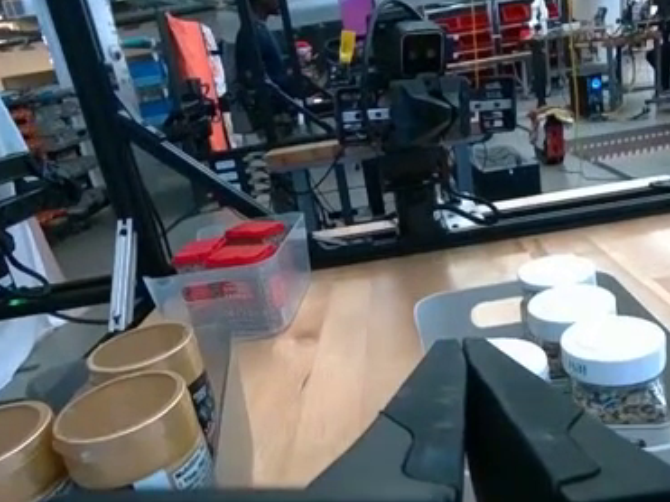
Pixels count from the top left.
[request] how far the jars at column 580, row 340 from the packets at column 233, row 250
[reply] It comes to 44.4cm.
[request] depth of the packets at column 233, row 250
[reply] Roughly 63.7cm from the viewpoint.
[request] Estimate depth: the cylinders at column 93, row 421.
[reply] The depth is 27.2cm.
[request] Camera-to-jars at column 580, row 340 range?
[reply] I'd say 24.9cm.
[request] I need the actual distance from the cylinders at column 93, row 421 to point column 640, row 307, not the on-screen one.
[reply] They're about 29.5cm apart.
[request] Compare the depth of point column 419, row 278 and point column 143, row 387. Which is farther?
[reply] It's point column 419, row 278.
[request] Which sits closer to the camera, point column 419, row 121 or point column 69, row 65, in this frame?
[reply] It looks like point column 419, row 121 is nearer.
